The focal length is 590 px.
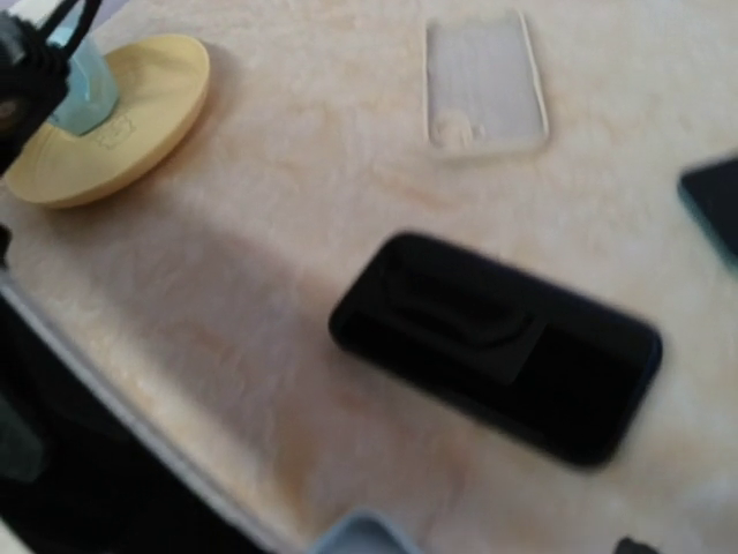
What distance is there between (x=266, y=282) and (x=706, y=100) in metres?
0.290

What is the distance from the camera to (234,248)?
36.0 centimetres

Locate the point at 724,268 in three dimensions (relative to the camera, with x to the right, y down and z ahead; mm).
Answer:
(179, -5, 264)

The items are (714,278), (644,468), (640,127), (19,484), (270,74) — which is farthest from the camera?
(270,74)

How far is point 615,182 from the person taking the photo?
0.310 metres

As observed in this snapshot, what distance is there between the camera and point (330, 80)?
431 mm

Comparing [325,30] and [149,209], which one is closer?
[149,209]

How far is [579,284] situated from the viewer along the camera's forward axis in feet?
0.927

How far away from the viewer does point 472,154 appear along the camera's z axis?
349 mm

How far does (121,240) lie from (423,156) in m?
0.216

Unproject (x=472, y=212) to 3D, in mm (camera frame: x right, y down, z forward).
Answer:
(61, -36, 325)

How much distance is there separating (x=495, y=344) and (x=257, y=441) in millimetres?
125

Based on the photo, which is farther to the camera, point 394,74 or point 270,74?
point 270,74

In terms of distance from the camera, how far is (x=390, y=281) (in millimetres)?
302

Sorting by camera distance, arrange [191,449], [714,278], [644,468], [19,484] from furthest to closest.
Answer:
[191,449], [714,278], [644,468], [19,484]

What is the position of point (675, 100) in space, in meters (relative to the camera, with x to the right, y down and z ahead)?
(0.193, -0.109, 0.331)

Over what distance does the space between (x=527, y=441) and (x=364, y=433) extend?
76mm

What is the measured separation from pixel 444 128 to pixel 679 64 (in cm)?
16.5

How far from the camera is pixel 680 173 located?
0.291m

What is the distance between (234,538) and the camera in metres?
0.146

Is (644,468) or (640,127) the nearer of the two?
(644,468)

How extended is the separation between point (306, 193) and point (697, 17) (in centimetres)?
30.8

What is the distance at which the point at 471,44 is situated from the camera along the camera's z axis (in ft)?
1.347
